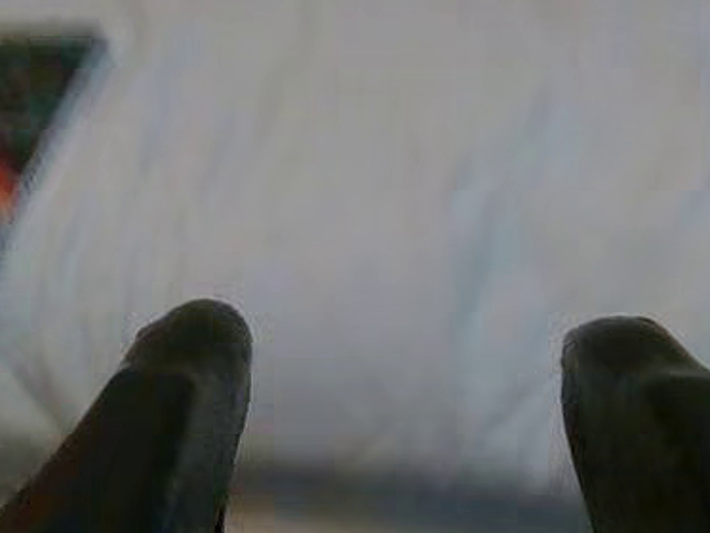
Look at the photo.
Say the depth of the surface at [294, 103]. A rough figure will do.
Estimated at 41 centimetres.
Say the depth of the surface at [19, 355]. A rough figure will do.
Estimated at 30 centimetres.
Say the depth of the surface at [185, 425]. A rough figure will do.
Estimated at 7 centimetres.
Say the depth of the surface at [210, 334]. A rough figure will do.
Estimated at 9 centimetres.
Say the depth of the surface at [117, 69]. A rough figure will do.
Estimated at 44 centimetres.
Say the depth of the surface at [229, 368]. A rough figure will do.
Estimated at 9 centimetres.
